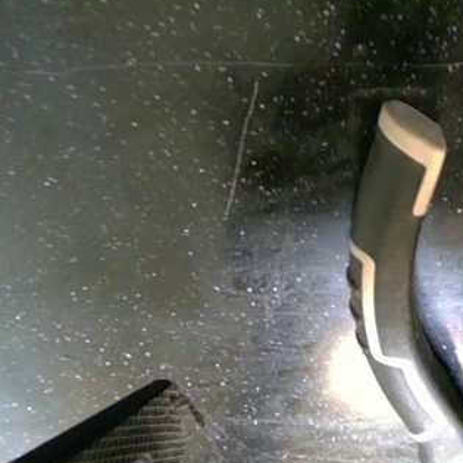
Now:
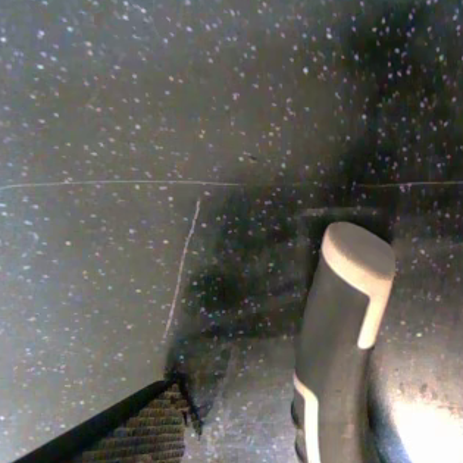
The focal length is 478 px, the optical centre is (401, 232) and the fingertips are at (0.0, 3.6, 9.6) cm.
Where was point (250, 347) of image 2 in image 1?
[305, 223]
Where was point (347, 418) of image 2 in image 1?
[401, 279]
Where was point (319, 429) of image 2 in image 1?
[375, 290]
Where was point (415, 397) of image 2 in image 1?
[453, 269]
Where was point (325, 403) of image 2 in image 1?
[381, 266]
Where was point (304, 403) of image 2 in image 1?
[362, 267]
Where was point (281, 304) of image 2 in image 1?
[333, 182]
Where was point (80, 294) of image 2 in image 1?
[148, 174]
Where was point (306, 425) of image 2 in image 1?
[363, 286]
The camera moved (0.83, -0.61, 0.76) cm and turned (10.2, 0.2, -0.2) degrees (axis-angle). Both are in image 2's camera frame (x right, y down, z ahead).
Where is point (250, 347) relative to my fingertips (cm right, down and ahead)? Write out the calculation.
Same point in image 1: (305, 223)
Lens distortion: small
With the camera's turn undone = (305, 223) rotated by (-10.2, -0.2, 0.2) degrees = (302, 308)
Parallax in x = 302 - 250 = 52 px
Pixels from centre = 302 - 401 = -99 px
Depth = (focal length * move right - pixels from centre * move ahead) / parallax = (478 * 0.83 - (-99) * 0.76) / 52 = (396.74 - (-75.24)) / 52 = 471.98 / 52 = 9.1 cm
Right of the camera = (x - centre x) * depth / focal length = (250 - 401) * 9.1 / 478 = -2.9 cm
Down from the camera = (y - centre y) * depth / focal length = (347 - 232) * 9.1 / 478 = 2.2 cm
From the fingertips = (right, down, depth) - fingertips = (-2.9, 2.2, 9.1) - (0.0, 3.6, 9.6) = (-2.9, -1.4, -0.5) cm
Between the fingers? maybe
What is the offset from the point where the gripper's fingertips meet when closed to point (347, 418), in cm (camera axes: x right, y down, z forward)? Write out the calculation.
Same point in image 1: (401, 279)
Lens distortion: small
With the camera's turn undone = (401, 279) rotated by (-10.2, -0.2, 0.2) degrees = (399, 367)
Parallax in x = 399 - 347 = 52 px
Pixels from centre = 399 - 401 = -2 px
Depth = (focal length * move right - pixels from centre * move ahead) / parallax = (478 * 0.83 - (-2) * 0.76) / 52 = (396.74 - (-1.52)) / 52 = 398.26 / 52 = 7.7 cm
Right of the camera = (x - centre x) * depth / focal length = (347 - 401) * 7.7 / 478 = -0.9 cm
Down from the camera = (y - centre y) * depth / focal length = (418 - 232) * 7.7 / 478 = 3.0 cm
From the fingertips = (right, down, depth) - fingertips = (-0.9, 3.0, 7.7) - (0.0, 3.6, 9.6) = (-0.9, -0.6, -1.9) cm
Between the fingers? maybe
